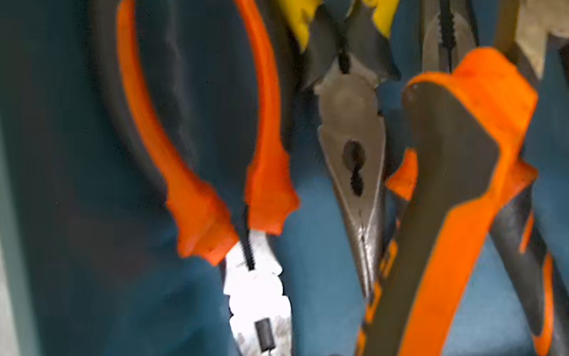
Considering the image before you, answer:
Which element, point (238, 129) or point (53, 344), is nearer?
point (53, 344)

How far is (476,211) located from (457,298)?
0.038 feet

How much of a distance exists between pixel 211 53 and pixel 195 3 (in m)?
0.017

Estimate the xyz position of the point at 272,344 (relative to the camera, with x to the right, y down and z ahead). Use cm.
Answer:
(-0.2, 5.0, 16.7)

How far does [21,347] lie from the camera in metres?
0.126

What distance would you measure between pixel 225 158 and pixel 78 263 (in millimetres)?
54

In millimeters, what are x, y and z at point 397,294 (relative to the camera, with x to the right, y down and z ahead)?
(16, 15, 67)

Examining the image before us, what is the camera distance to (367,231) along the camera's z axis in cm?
15.4

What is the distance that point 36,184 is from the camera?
0.127m

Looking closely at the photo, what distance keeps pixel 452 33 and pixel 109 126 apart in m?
0.104

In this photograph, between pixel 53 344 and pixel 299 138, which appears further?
pixel 299 138

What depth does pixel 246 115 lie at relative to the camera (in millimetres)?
167

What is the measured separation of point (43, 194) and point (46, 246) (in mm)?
11

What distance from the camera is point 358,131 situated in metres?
0.148

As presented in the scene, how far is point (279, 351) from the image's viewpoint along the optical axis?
16.8cm

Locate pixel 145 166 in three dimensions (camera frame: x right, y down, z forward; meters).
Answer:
(-0.037, -0.004, 0.143)

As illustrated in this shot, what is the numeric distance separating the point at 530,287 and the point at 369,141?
0.062 meters

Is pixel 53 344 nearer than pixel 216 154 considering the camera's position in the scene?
Yes

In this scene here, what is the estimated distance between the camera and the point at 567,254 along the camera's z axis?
0.142 meters

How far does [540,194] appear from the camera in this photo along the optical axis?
14.2 centimetres

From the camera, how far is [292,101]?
150 mm
